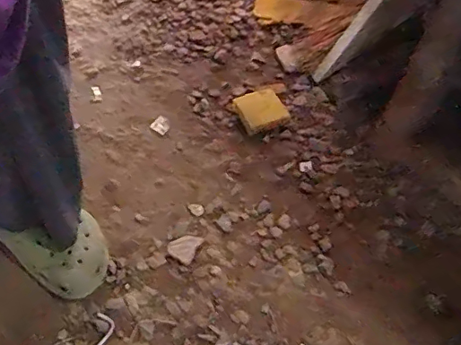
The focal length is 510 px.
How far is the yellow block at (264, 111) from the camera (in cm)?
92.0
